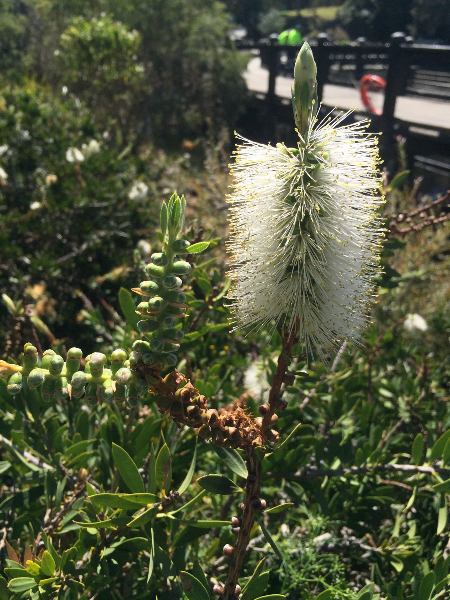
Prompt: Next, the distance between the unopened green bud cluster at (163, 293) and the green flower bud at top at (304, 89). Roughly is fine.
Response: 102 mm

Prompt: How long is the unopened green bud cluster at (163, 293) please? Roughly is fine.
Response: 67 mm

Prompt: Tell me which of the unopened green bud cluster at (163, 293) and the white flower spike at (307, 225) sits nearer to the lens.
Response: the unopened green bud cluster

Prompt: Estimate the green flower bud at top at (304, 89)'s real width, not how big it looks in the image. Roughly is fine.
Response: 10 mm

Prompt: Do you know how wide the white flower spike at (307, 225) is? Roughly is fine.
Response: 70 mm

